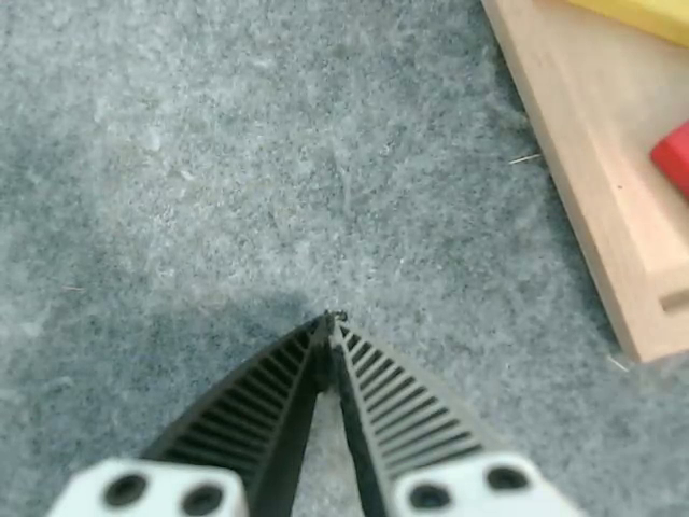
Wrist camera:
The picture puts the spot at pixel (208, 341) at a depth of 13.9cm.
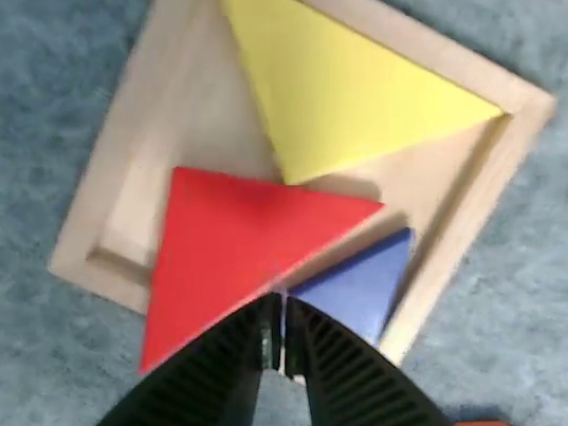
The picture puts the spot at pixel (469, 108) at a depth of 14.2cm.
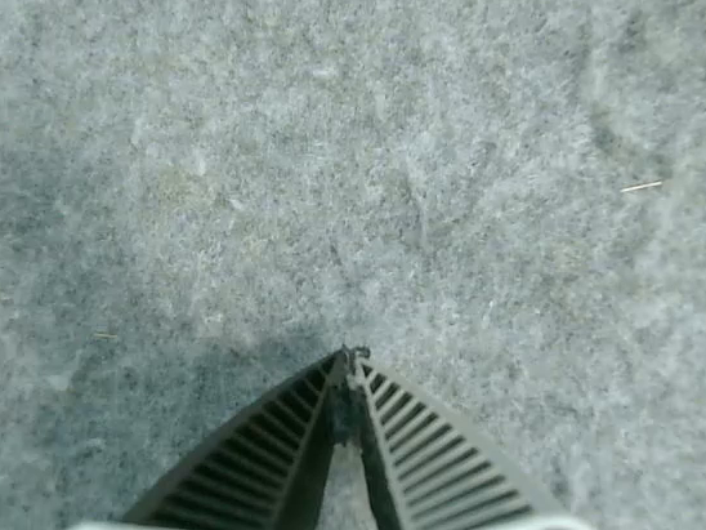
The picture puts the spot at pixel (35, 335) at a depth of 15.6cm.
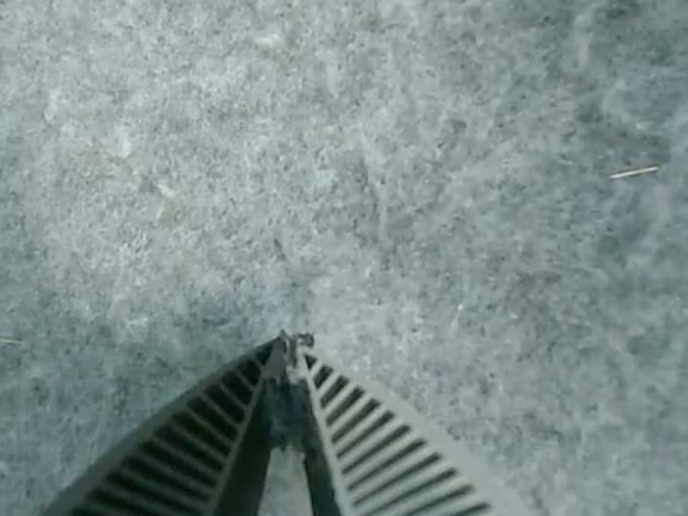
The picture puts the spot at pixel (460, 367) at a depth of 13.9cm.
